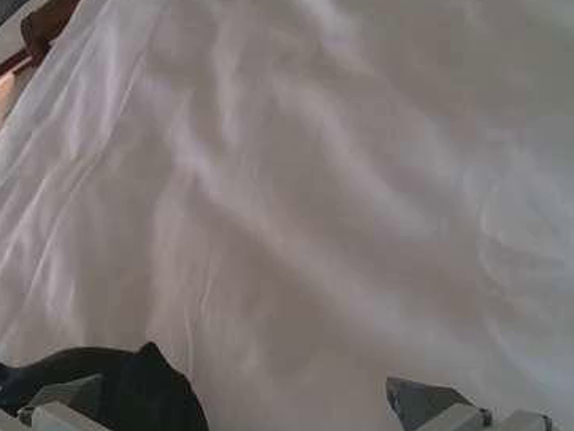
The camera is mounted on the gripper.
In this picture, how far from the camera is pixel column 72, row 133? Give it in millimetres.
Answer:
618
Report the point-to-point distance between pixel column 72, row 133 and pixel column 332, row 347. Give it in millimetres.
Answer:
454
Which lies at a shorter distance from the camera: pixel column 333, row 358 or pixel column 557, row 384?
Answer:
pixel column 557, row 384
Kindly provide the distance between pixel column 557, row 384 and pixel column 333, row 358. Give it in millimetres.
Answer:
82
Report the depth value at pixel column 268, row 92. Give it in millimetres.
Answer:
420
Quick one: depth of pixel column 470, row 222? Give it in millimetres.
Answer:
261
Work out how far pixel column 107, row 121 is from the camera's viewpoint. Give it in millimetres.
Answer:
561
